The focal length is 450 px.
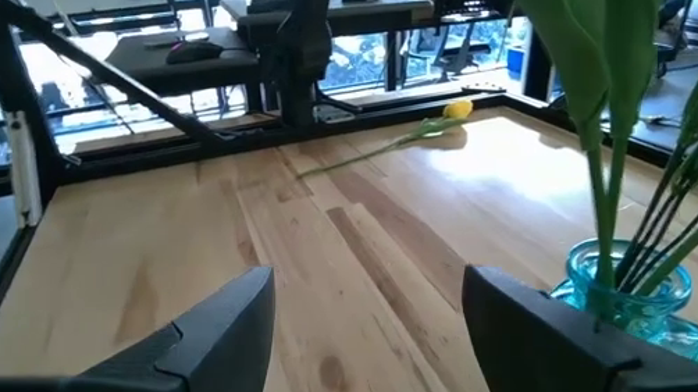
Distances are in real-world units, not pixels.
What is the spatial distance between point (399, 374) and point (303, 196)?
28.4 cm

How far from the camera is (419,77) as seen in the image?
371.8cm

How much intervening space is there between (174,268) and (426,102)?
1.863ft

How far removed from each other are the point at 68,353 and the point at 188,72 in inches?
29.72

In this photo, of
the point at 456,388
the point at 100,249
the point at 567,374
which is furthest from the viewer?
the point at 100,249

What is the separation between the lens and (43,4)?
2.580 meters

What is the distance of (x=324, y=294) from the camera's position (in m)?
0.386

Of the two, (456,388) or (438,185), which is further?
(438,185)

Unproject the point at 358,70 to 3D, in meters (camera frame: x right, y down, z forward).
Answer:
(0.064, -0.918, 3.337)

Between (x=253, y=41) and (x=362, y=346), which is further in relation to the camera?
(x=253, y=41)

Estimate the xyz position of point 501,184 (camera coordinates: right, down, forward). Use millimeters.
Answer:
(183, -14, 553)

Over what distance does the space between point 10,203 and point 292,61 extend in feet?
1.391

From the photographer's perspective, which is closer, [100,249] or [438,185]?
[100,249]

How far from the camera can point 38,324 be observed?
1.195ft

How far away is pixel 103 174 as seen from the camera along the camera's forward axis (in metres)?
0.623

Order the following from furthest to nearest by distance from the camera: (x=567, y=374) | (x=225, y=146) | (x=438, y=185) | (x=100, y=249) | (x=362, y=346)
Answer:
(x=225, y=146) → (x=438, y=185) → (x=100, y=249) → (x=362, y=346) → (x=567, y=374)

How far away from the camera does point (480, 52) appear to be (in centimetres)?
368.4

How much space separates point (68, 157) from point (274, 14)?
0.584 metres

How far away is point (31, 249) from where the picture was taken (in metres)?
0.469

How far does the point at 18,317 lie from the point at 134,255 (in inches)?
4.37

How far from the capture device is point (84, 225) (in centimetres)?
50.9

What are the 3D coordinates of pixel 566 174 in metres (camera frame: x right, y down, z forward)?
(0.268, -0.026, 0.568)

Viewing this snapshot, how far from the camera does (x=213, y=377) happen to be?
0.214 ft
